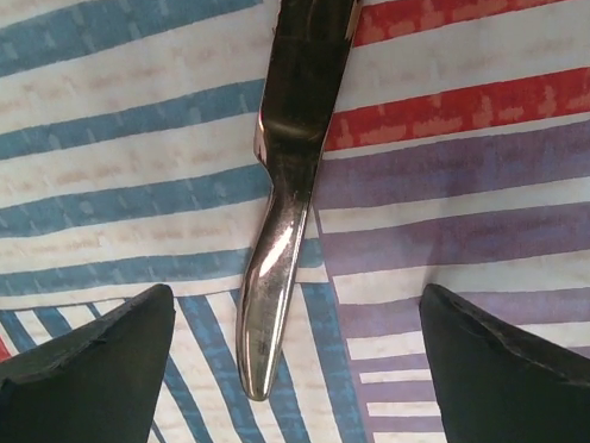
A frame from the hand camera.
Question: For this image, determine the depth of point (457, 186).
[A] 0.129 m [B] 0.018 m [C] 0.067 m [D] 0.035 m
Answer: A

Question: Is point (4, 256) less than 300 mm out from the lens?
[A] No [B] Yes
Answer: B

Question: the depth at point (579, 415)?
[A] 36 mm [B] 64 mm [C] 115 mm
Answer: B

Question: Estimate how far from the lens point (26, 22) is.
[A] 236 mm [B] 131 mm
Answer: B

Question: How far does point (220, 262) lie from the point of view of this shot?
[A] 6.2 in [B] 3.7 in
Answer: A

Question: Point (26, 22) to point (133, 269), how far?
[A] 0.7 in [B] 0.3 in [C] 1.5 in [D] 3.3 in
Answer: D

